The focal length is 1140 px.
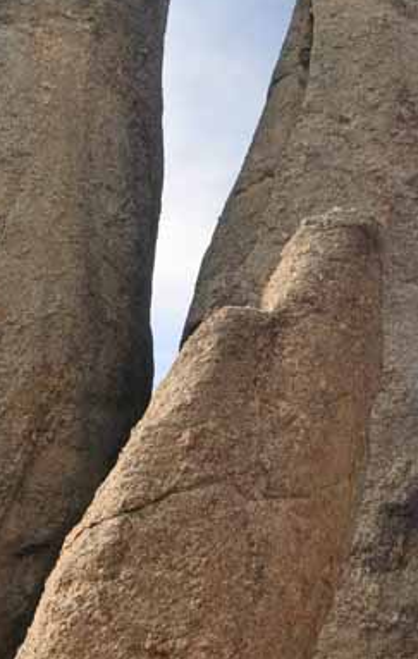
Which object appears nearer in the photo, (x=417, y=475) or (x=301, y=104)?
(x=417, y=475)

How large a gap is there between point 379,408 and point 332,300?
8.64m

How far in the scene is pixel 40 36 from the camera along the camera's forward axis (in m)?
23.6

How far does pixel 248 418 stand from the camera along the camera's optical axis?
13.2 meters

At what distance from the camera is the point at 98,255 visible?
2189 cm

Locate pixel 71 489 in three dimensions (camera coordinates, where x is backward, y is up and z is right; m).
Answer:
(-19.49, -2.75, -2.37)

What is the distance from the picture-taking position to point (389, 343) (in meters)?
23.5

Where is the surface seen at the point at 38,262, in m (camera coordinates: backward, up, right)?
(-20.82, 1.22, -3.10)

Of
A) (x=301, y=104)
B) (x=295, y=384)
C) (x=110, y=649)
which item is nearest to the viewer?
(x=110, y=649)

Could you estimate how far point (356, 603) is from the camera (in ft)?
68.1

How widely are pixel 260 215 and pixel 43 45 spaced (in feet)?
19.2

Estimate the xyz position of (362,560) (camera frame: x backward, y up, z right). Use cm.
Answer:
(-2116, -428, 285)

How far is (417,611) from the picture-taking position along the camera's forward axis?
2069 cm

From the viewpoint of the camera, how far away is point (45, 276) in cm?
2071

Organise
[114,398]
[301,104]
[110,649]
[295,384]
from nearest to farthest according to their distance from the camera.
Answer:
[110,649]
[295,384]
[114,398]
[301,104]

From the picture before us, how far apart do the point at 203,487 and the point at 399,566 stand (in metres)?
9.92

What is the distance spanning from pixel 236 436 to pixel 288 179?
13409 mm

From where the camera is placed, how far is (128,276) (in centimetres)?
2262

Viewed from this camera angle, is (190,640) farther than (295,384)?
No

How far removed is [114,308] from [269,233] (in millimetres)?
4581

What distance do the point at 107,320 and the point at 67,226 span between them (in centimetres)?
190

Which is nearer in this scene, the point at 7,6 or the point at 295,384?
the point at 295,384

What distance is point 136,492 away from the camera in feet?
40.5
